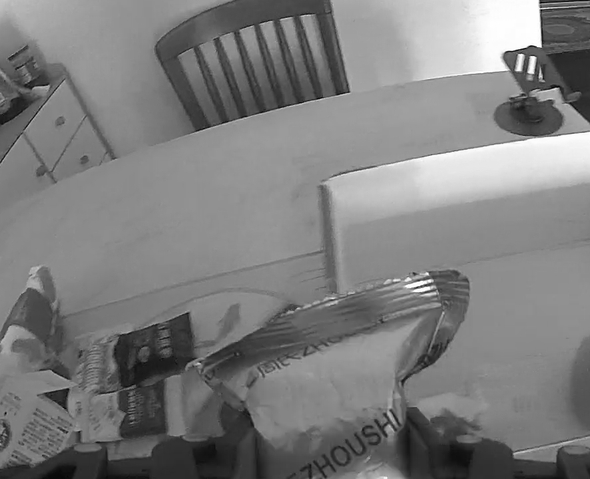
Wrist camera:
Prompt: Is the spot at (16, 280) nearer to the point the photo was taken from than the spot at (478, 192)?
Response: no

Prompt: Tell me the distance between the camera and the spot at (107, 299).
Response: about 50.1 cm

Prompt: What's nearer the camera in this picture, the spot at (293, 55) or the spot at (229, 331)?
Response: the spot at (229, 331)

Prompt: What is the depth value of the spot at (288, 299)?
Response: about 42.3 cm

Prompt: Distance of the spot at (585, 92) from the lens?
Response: about 181.5 cm

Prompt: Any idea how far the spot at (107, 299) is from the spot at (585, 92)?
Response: about 207.4 cm

